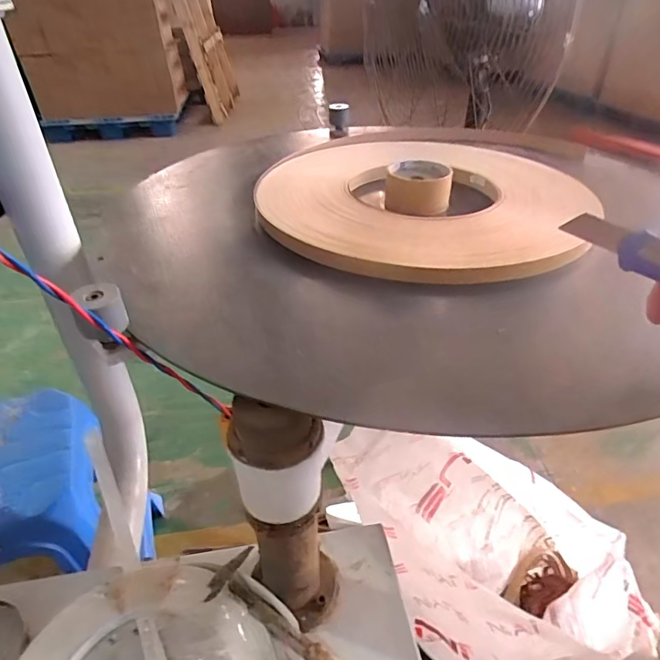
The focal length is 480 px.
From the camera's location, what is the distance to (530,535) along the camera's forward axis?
92.9 cm

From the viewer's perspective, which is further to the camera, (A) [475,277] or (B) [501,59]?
(B) [501,59]

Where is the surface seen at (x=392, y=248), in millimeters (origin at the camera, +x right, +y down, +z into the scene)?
(65, -85, 502)

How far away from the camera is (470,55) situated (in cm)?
101.3

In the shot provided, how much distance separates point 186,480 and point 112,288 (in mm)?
999

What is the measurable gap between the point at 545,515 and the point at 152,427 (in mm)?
1186

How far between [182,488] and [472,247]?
106.0 centimetres

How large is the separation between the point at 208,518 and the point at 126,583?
0.73m

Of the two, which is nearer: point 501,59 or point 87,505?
point 87,505

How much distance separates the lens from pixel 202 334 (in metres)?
0.42

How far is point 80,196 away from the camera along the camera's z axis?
2.59 m

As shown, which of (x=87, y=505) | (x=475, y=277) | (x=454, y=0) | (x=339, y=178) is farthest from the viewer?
(x=454, y=0)

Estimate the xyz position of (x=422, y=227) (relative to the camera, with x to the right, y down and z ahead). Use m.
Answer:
(0.103, -0.114, 0.540)

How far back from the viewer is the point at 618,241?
338mm

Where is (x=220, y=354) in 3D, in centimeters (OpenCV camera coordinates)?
(-9.0, 2.0, 39.7)

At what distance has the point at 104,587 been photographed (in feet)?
1.70

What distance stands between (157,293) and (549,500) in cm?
46.7

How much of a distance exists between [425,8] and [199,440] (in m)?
1.17

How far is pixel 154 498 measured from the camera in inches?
47.39

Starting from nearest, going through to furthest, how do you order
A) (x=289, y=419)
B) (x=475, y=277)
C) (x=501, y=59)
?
(x=289, y=419), (x=475, y=277), (x=501, y=59)

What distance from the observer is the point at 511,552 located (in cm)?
89.5

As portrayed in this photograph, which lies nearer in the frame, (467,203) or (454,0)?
(467,203)

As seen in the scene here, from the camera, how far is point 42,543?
2.402 ft
